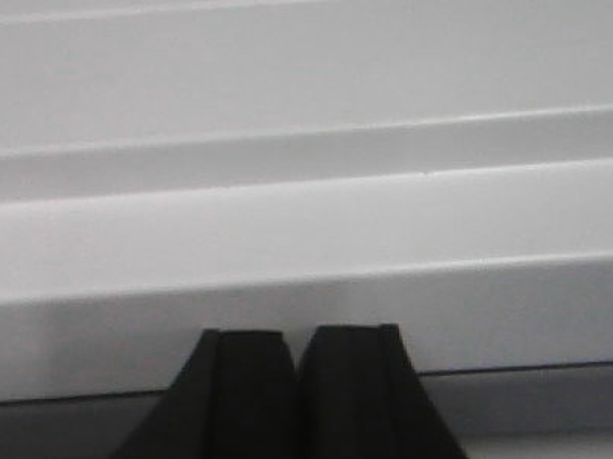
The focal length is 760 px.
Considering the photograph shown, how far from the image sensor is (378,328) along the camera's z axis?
132 mm

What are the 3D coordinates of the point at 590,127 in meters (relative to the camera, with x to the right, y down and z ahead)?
(0.062, -0.022, 0.166)

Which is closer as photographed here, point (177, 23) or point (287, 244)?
point (287, 244)

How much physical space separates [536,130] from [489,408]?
0.063 meters

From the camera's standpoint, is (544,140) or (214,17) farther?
(214,17)

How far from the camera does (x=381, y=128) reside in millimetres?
165

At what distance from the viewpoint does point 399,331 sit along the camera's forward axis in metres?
0.143

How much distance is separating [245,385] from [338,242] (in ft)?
0.199

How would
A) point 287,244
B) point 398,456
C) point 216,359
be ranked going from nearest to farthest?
1. point 398,456
2. point 216,359
3. point 287,244

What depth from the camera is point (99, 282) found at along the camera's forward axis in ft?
0.499

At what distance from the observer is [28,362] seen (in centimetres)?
16.0

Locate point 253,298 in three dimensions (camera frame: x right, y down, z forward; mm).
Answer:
(-11, 14, 152)

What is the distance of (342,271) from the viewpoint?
15.1 cm

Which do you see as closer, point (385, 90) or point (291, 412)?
point (291, 412)

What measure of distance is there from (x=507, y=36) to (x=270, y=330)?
103mm

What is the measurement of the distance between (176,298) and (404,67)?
0.261 ft

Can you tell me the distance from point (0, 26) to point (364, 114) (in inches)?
4.44

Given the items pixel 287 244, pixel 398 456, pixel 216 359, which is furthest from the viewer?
pixel 287 244

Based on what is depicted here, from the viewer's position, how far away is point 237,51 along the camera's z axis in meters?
0.194

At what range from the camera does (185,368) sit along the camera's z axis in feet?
0.372

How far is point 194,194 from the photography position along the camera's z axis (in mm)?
170

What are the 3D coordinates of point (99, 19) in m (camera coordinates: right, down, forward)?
(-0.059, -0.060, 0.214)

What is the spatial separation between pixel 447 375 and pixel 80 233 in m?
0.085
